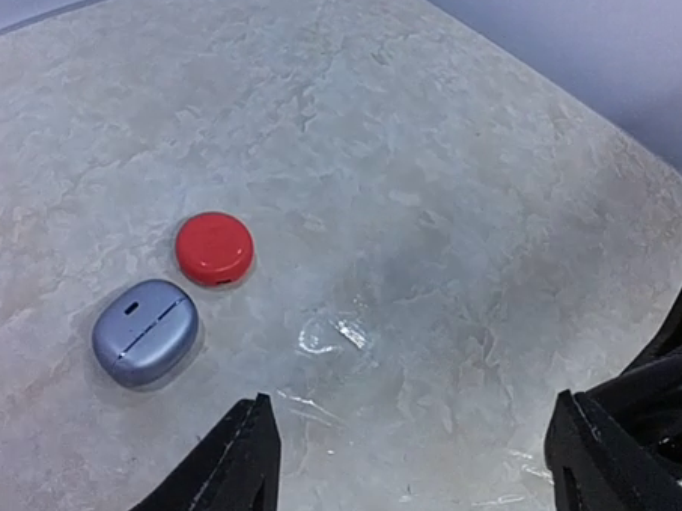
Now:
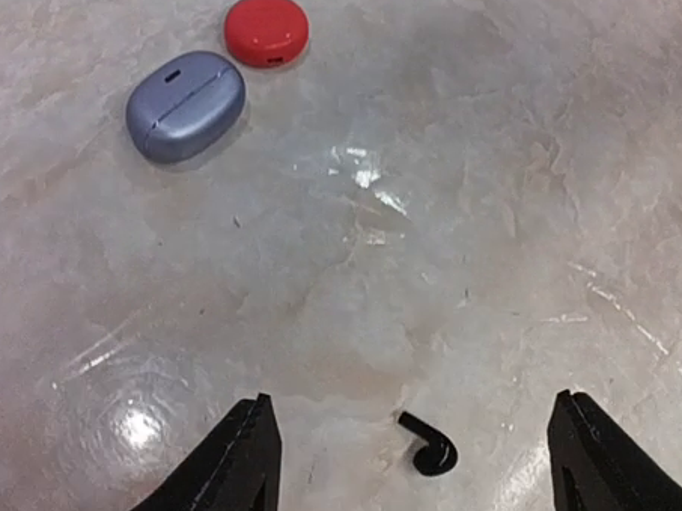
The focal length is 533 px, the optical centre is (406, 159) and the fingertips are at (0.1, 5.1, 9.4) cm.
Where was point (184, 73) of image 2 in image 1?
[141, 305]
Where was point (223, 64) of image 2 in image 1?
[177, 293]
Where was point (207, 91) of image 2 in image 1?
[163, 323]
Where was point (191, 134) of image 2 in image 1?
[154, 363]
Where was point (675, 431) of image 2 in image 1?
out of view
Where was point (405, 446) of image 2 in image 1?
out of view
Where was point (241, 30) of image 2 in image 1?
[191, 254]
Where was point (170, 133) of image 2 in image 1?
[135, 363]
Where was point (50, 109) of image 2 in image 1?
[22, 325]
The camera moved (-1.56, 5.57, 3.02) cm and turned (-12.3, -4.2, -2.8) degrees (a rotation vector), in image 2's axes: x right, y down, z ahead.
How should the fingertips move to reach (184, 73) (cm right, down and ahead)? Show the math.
Match in image 1: (141, 305)
Lens distortion: too large to triangulate
Depth: about 23.9 cm
Right of the camera: about -10.7 cm
Down from the camera: about -4.1 cm
From the fingertips = (right, down, depth) - fingertips = (-10.7, -4.1, 23.9) - (0.1, 5.1, 9.4) = (-10.8, -9.2, 14.5) cm
Would closing now pinch that exact spot? no
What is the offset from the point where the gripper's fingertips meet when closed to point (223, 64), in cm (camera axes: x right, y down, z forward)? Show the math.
Match in image 1: (177, 293)
Lens distortion: too large to triangulate
Depth: about 25.2 cm
Right of the camera: about -9.1 cm
Down from the camera: about -4.7 cm
From the fingertips = (right, down, depth) - fingertips = (-9.1, -4.7, 25.2) - (0.1, 5.1, 9.4) = (-9.2, -9.8, 15.8) cm
Would closing now pinch that exact spot? no
